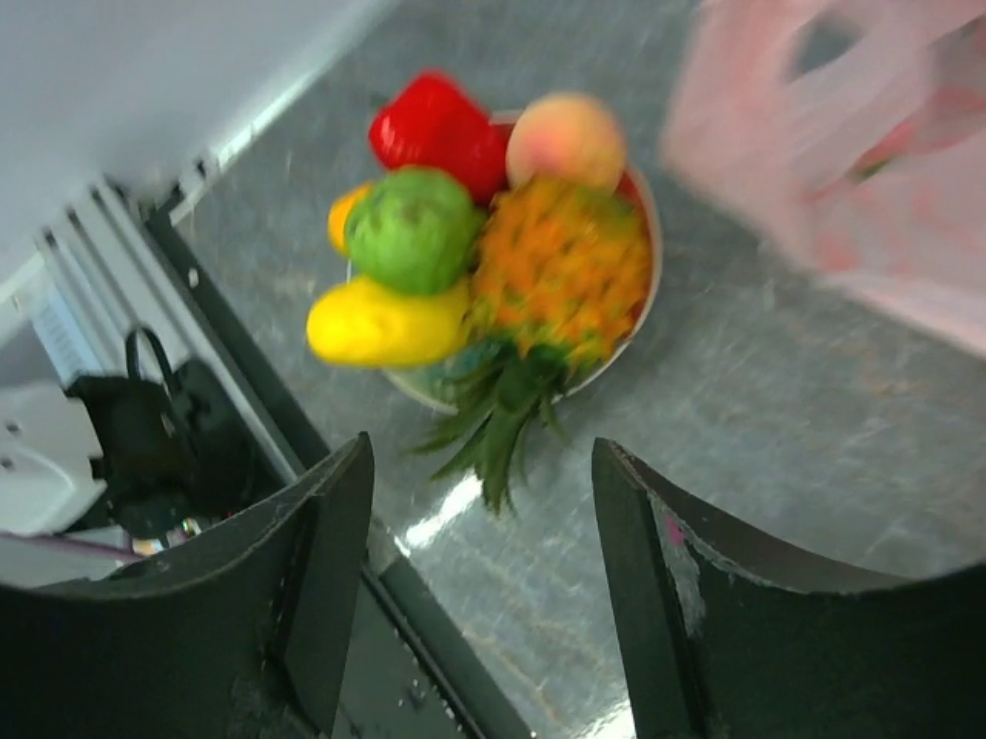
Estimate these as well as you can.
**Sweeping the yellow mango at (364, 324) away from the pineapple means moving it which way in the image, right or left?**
left

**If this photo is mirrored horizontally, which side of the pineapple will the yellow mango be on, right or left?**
right

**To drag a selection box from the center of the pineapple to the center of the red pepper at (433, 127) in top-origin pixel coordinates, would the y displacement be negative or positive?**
negative

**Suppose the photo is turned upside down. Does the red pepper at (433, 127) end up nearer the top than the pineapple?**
no

